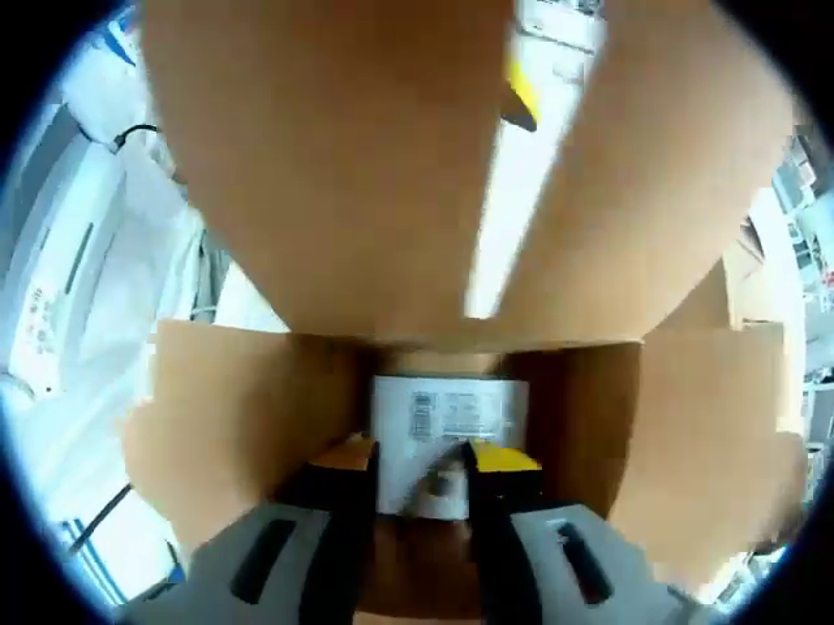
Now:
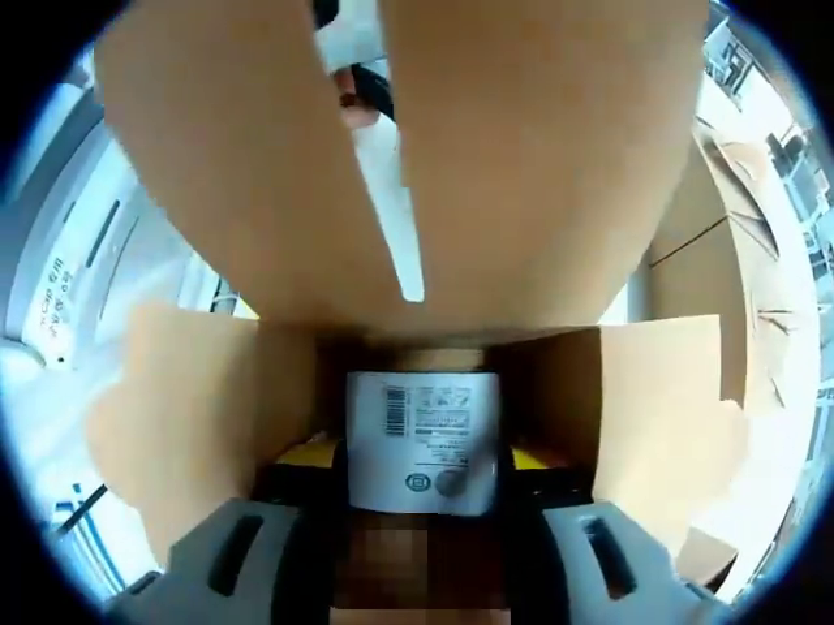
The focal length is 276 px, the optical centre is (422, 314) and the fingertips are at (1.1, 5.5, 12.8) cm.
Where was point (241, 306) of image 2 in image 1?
[225, 318]
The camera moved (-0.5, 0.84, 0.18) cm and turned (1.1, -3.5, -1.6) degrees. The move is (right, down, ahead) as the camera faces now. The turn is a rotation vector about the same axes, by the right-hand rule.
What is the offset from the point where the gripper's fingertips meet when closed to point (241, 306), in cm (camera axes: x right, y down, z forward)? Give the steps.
In image 1: (225, 318)
Lens distortion: too large to triangulate
Estimated depth ≈ 16.2 cm
Right of the camera ≈ -12.6 cm
Down from the camera ≈ -0.5 cm
From the fingertips = (right, down, depth) - fingertips = (-12.6, -0.5, 16.2) - (1.1, 5.5, 12.8) = (-13.7, -6.0, 3.4) cm
Is that point where the fingertips would close? no
